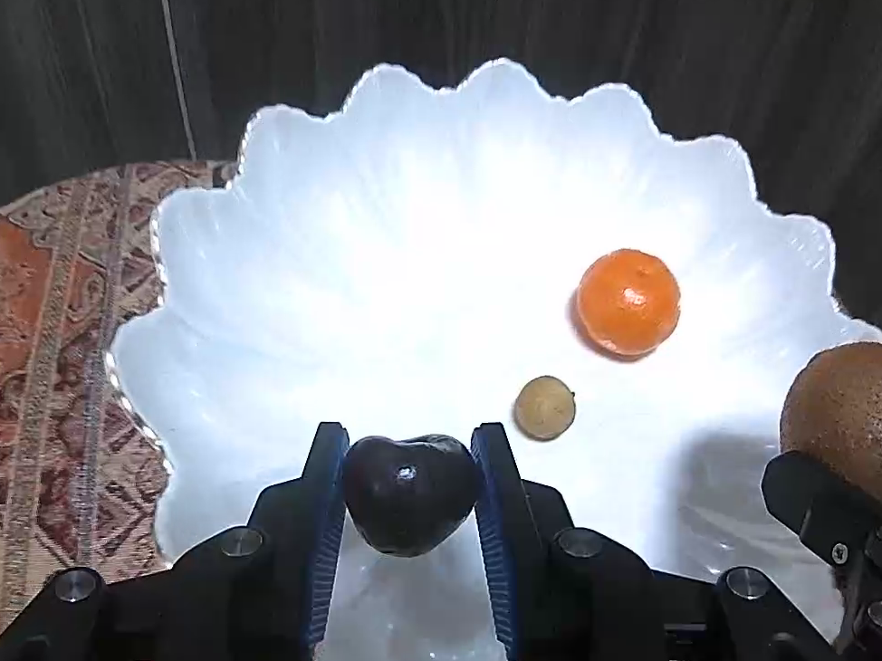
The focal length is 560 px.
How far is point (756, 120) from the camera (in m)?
0.39
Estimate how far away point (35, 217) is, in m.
0.27
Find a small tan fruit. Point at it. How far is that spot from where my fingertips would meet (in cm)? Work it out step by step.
Where the fingertips would meet: at (407, 441), depth ≈ 13.1 cm
Small tan fruit: at (545, 407), depth ≈ 19.4 cm
Forward = object depth − fingertip depth = 19.4 − 13.1 = 6.3 cm
Right of the fingertips ≈ 5.0 cm
Down from the fingertips ≈ 0.5 cm
Distance = √(forward² + right² + down²) = √(6.3² + 5.0² + 0.5²) = 8.1 cm
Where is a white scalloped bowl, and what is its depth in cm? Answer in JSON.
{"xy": [271, 262], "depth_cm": 22.3}
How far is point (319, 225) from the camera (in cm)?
23.9
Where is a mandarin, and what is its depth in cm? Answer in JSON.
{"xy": [625, 303], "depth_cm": 21.1}
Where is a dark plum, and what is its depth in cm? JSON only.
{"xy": [407, 491], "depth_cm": 10.1}
